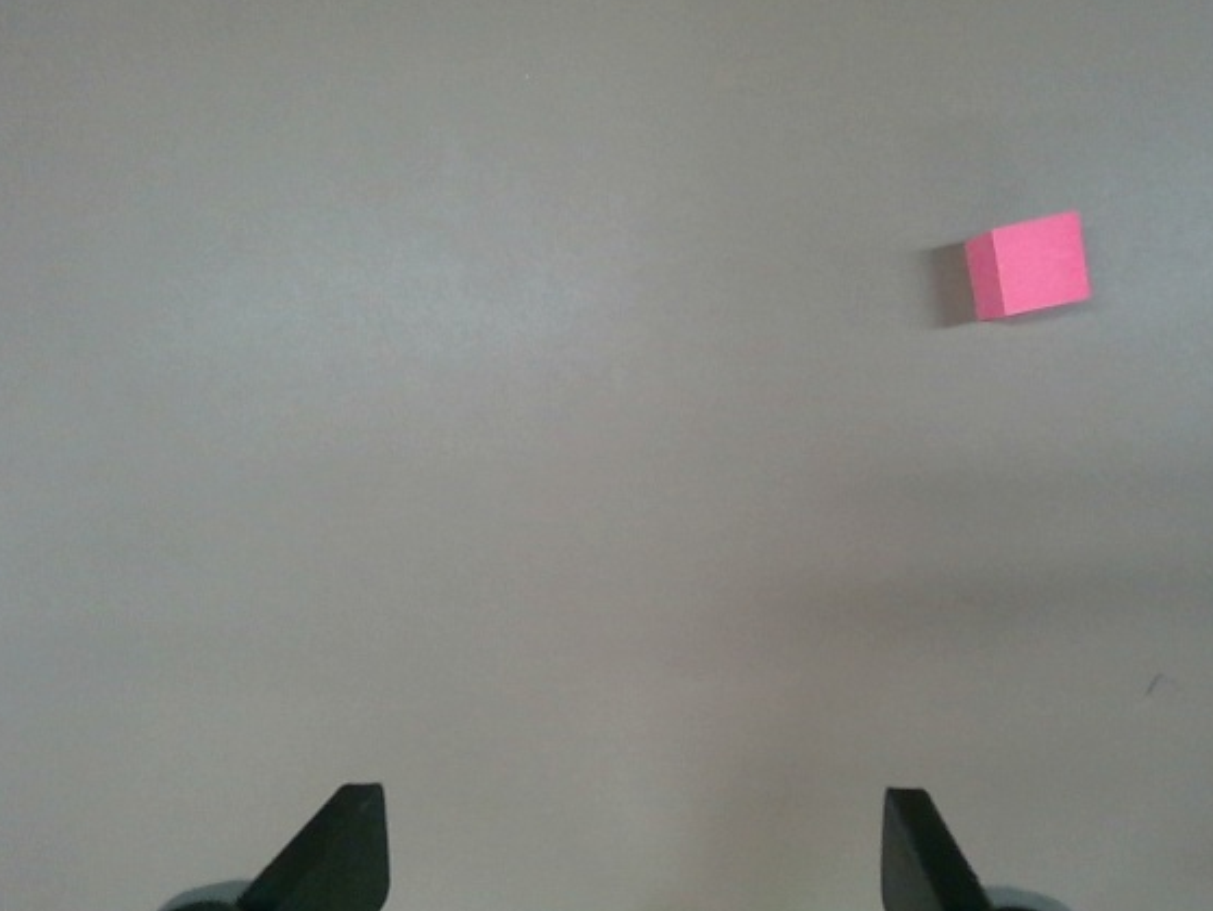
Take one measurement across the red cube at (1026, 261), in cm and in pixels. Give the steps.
Physical size ≈ 5.8 cm
Opposite edges: (1019, 224), (1037, 309)
Apparent size = √((1037 − 1019)² + (309 − 224)²) = 87 px
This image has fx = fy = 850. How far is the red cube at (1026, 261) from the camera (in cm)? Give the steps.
Distance from the camera = focal length × physical size ÷ apparent size = 850 × 5.8 ÷ 87 = 56.7 cm
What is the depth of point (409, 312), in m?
0.646
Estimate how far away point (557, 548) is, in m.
0.677
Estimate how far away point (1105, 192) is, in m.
0.618
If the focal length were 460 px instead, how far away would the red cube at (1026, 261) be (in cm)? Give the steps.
Distance from the camera = focal length × physical size ÷ apparent size = 460 × 5.8 ÷ 87 = 30.7 cm
